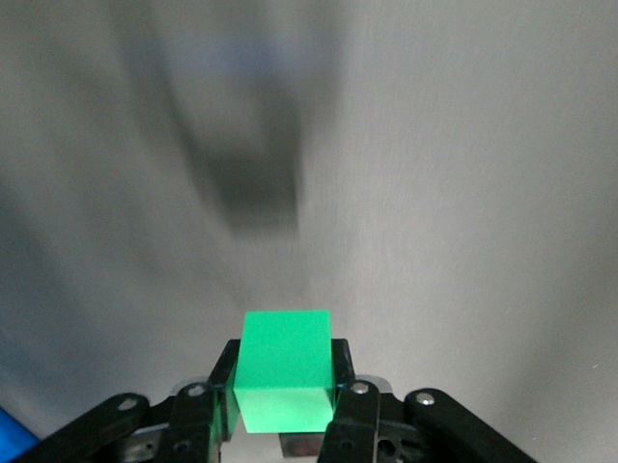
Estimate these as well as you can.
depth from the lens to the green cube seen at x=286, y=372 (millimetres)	128
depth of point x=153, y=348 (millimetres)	255
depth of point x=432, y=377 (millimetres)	284
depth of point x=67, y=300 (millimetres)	225
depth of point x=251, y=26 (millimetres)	141
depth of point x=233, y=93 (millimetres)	156
